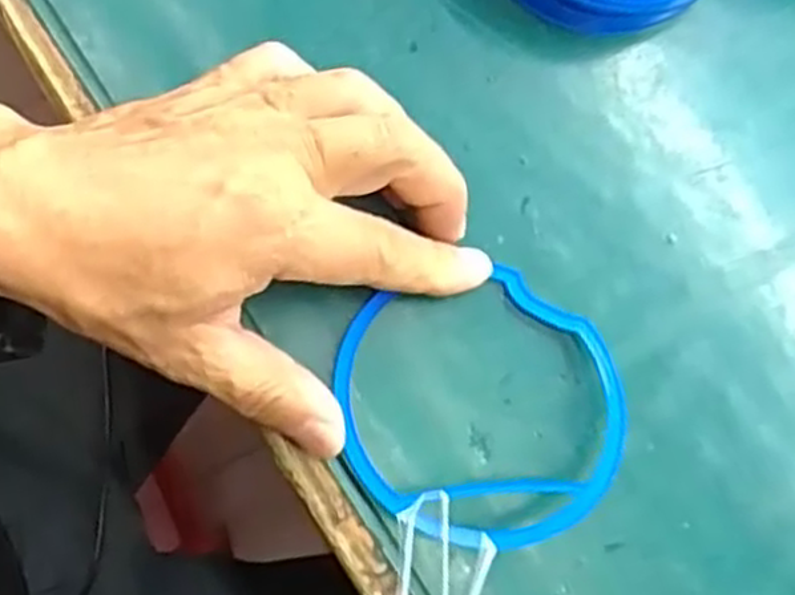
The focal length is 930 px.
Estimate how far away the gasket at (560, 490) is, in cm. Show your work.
Edges: (338, 404), (627, 404)
True span ≈ 9.5 cm
Span in pixels = 627 - 338 = 289 px
Distance from the camera = focal length × true span / span in pixels = 930 × 9.5 / 289 = 30.6 cm
